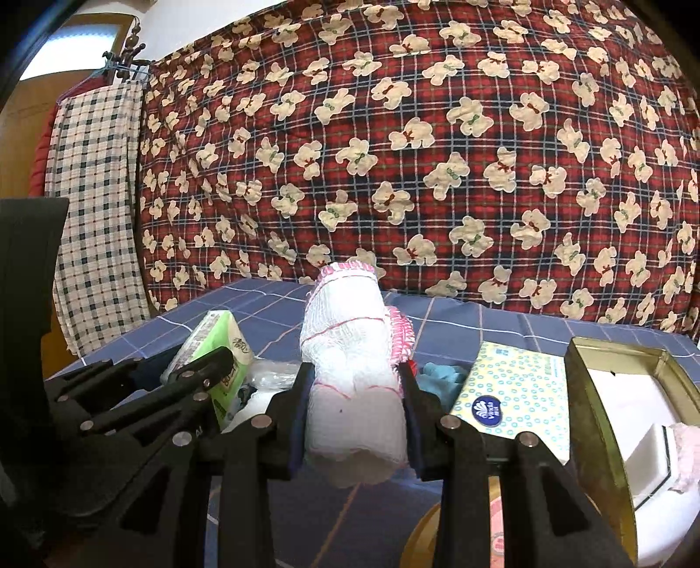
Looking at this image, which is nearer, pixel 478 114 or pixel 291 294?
pixel 478 114

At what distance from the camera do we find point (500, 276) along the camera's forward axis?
1.396ft

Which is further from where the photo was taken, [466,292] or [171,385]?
[466,292]

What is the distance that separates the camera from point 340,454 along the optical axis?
0.077 m

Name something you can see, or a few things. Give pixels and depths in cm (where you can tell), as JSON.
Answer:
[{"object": "open gold tin", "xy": [591, 420]}, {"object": "teal cloth", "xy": [442, 380], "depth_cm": 23.2}]

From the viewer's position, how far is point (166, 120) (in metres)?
0.518

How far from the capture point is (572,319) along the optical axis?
388 millimetres

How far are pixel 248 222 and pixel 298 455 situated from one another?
1.915 feet

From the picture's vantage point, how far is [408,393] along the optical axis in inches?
3.62

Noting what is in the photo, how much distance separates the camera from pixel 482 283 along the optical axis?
17.46 inches

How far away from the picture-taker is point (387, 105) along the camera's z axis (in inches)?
14.25

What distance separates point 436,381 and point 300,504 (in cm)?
16.3

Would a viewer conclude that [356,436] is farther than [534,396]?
No

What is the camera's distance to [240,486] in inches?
1.91

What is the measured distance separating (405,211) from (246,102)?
438 millimetres

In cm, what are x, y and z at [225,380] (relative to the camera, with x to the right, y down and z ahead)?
(-8.2, 5.2, 15.5)

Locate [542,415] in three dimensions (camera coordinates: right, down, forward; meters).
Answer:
(0.129, 0.079, 0.138)

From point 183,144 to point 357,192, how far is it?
20.98 inches
